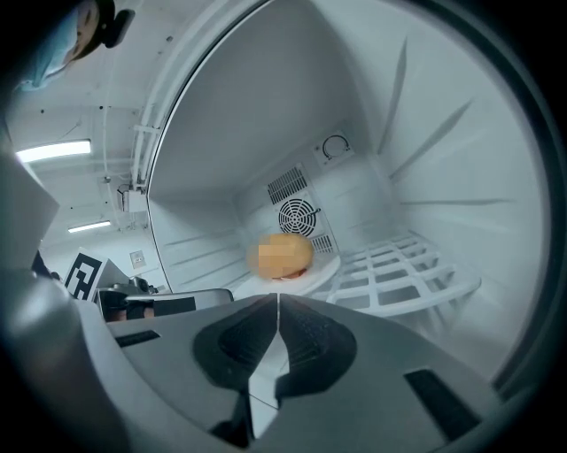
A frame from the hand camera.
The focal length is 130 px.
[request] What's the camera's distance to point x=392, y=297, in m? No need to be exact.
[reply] ~0.07 metres
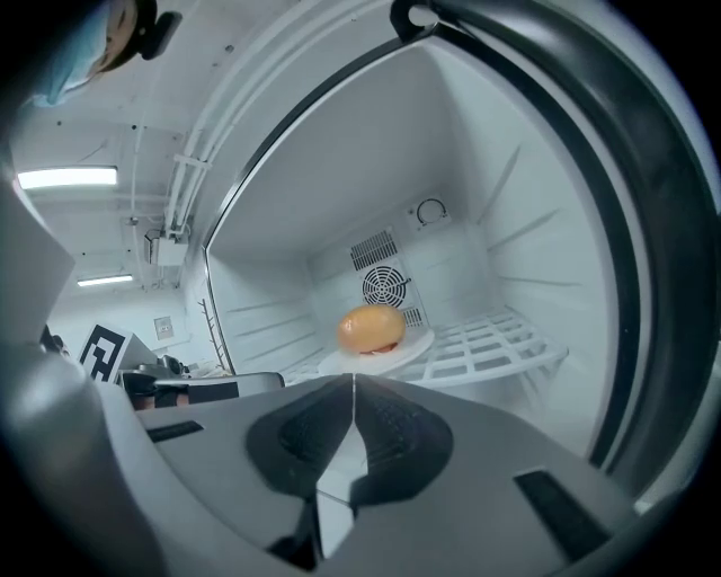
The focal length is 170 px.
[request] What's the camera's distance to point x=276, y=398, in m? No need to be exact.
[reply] ~0.07 metres
